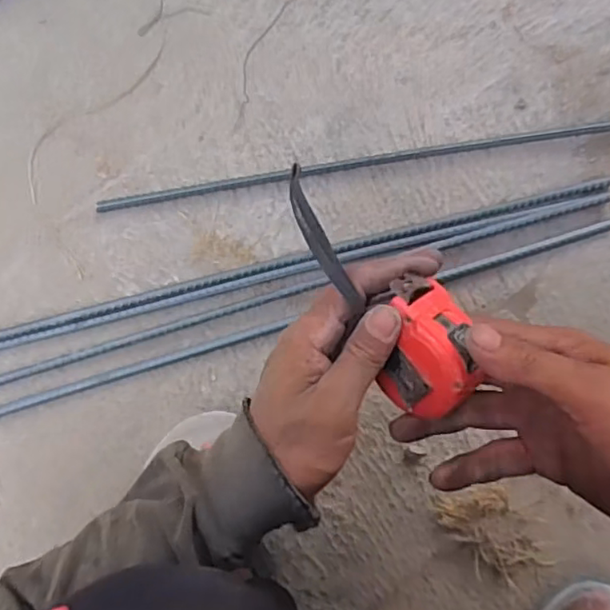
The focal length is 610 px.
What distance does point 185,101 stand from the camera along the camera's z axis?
52.7cm

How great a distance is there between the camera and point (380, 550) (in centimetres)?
52.4

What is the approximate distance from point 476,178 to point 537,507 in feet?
0.922

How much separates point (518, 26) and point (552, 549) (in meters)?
0.456

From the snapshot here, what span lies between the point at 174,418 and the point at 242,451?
211 millimetres

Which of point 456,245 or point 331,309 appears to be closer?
point 331,309

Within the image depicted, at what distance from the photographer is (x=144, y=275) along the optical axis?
0.518 m

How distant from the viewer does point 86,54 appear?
0.519m

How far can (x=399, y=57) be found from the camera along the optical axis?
0.537 metres

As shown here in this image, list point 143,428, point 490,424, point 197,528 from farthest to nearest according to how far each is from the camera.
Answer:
1. point 143,428
2. point 490,424
3. point 197,528

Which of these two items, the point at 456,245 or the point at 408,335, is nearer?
the point at 408,335

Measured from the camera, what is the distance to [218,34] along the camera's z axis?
1.726ft

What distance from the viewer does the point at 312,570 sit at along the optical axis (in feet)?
1.705

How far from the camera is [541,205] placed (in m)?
0.533

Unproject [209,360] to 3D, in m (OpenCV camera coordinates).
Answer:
(-0.083, 0.047, 0.521)

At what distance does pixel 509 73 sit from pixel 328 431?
399mm

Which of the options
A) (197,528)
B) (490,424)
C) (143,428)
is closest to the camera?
(197,528)

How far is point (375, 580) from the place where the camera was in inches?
20.61

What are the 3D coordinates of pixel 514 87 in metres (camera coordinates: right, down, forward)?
(0.187, -0.195, 0.544)

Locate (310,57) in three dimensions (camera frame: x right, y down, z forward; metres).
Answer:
(0.005, -0.221, 0.531)

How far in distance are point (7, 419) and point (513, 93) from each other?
0.526 m

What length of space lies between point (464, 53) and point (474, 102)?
0.150ft

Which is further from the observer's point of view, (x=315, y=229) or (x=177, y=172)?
(x=177, y=172)
